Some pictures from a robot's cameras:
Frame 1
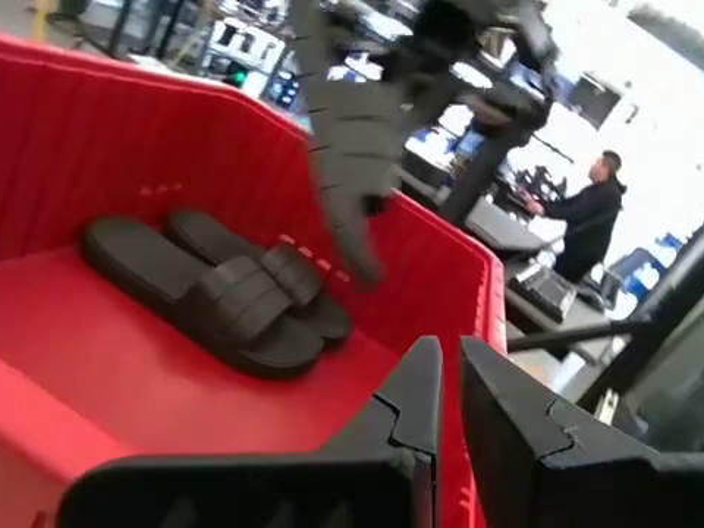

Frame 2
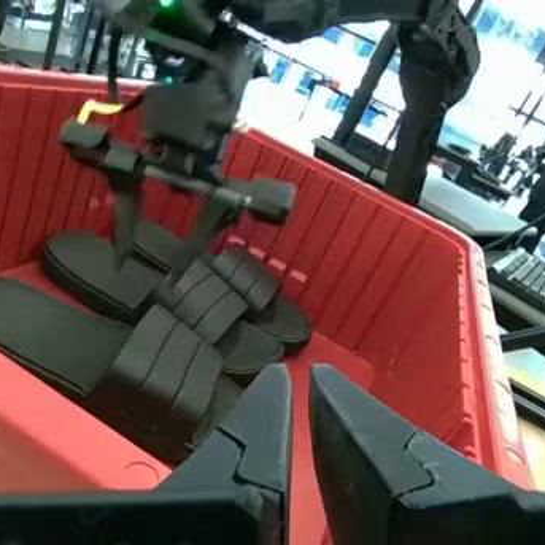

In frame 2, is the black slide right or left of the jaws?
left
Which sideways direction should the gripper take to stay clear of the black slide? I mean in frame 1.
right
